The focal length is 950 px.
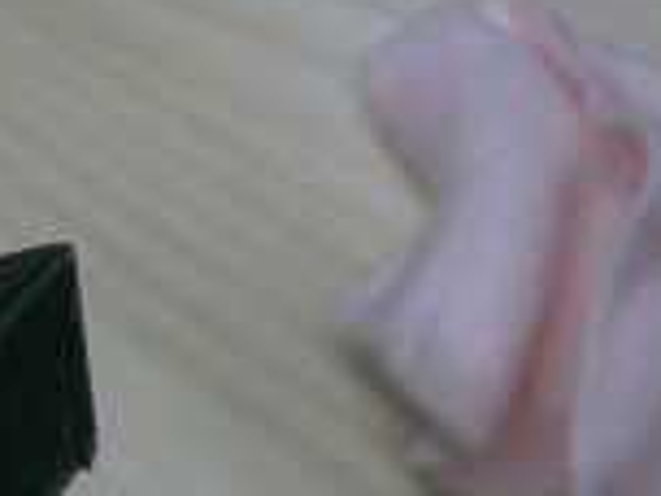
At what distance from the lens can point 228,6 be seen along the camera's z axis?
19.0 centimetres

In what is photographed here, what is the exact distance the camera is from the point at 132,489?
0.527ft

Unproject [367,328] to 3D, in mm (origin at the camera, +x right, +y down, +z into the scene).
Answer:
(7, 13, 159)

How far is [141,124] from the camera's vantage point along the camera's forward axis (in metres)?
0.185

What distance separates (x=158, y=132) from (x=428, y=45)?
53 millimetres

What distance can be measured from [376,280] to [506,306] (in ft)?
0.075

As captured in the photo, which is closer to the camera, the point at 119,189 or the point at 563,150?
the point at 563,150

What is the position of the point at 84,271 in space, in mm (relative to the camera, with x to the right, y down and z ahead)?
(-43, 4, 177)

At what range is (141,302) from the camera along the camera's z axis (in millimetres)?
172

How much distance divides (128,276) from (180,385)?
2.3cm

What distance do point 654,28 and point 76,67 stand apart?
0.369ft

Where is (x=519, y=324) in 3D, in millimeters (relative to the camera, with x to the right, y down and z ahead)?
(31, 12, 151)

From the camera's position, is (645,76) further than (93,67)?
No

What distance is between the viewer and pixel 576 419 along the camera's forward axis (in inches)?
5.59

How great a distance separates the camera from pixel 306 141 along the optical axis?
0.175 m

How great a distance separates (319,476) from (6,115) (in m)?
0.097

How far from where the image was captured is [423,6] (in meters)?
0.178

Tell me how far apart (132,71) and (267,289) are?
0.055 meters

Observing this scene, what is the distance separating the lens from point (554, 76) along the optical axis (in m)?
0.165

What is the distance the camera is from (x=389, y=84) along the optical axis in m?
0.174
